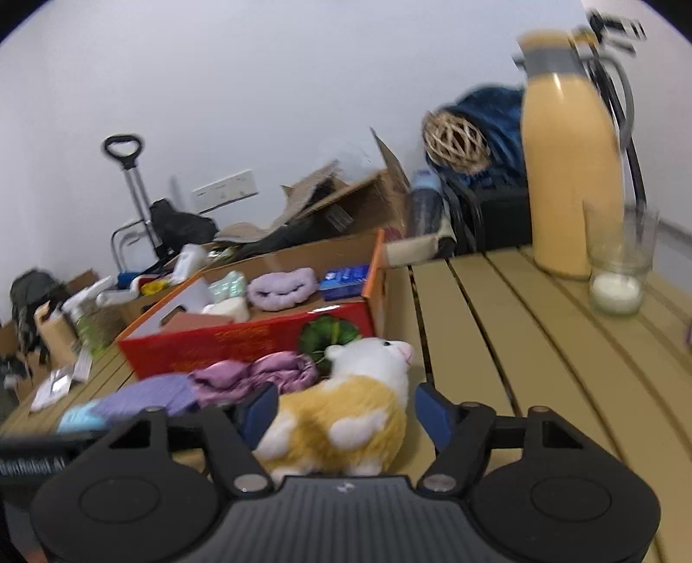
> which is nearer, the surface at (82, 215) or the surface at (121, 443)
The surface at (121, 443).
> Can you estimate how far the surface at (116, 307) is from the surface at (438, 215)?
68.0 centimetres.
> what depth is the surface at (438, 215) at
59.0 centimetres.
